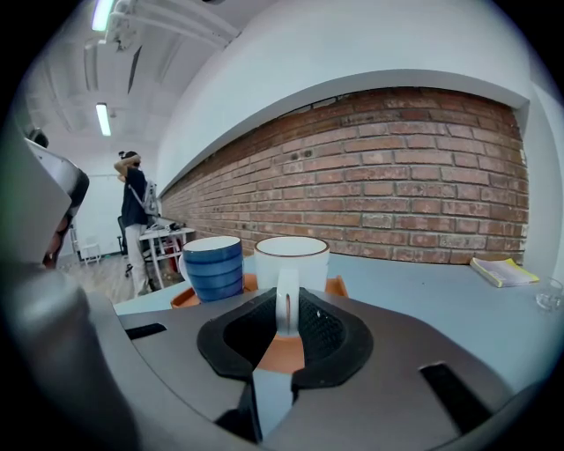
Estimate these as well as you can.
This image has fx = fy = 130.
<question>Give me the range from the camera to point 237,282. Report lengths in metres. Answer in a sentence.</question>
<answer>The image puts point 237,282 at a depth of 0.149 m.</answer>
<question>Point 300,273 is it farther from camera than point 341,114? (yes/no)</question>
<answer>No.</answer>
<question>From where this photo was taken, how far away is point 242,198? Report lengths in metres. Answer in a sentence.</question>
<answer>The distance between the lens and point 242,198 is 0.804 m.</answer>
